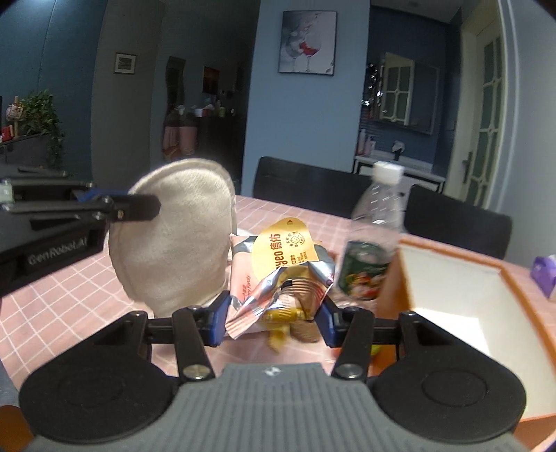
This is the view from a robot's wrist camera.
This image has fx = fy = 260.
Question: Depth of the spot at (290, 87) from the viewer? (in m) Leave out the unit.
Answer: 1.823

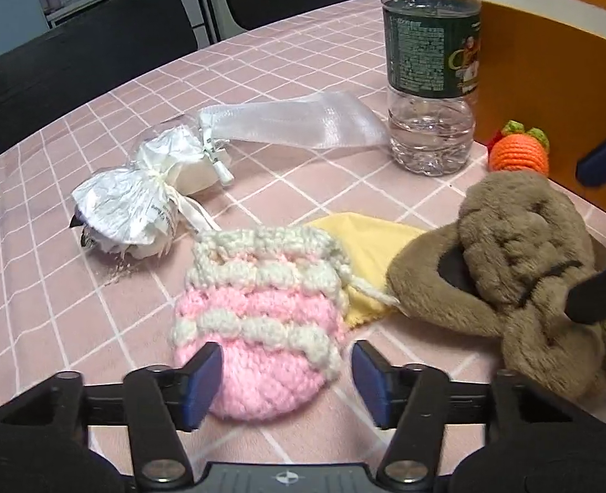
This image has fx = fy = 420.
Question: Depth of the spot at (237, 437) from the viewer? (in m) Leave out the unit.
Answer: 0.174

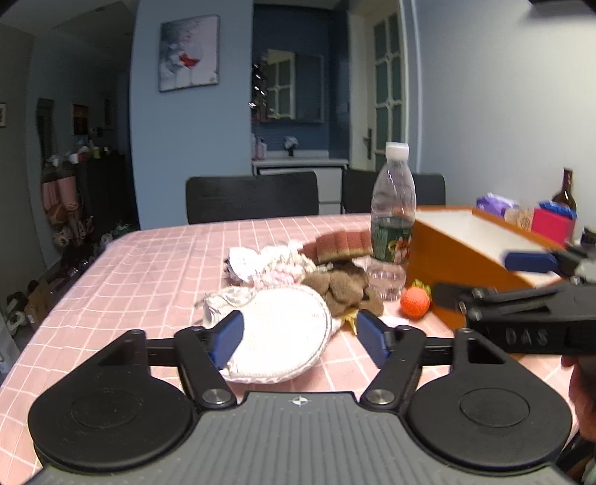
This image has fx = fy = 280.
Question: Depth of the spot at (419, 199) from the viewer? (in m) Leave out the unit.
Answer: 0.933

